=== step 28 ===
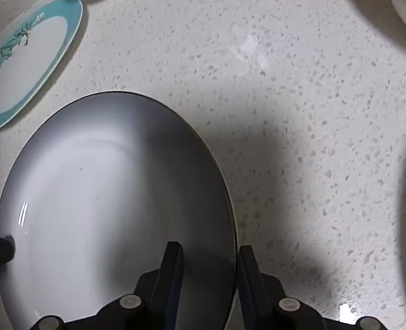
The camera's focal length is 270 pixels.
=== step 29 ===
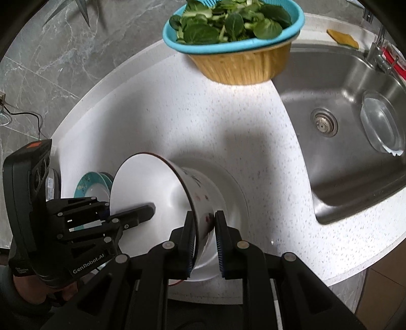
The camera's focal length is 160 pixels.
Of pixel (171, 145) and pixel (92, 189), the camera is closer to pixel (171, 145).
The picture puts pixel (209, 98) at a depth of 26.4 cm.
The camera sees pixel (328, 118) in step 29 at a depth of 38.2 cm.
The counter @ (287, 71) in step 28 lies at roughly 15.8 cm from the camera.
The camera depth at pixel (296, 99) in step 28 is 15.0 cm.
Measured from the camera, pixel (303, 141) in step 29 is 39.7 cm away.
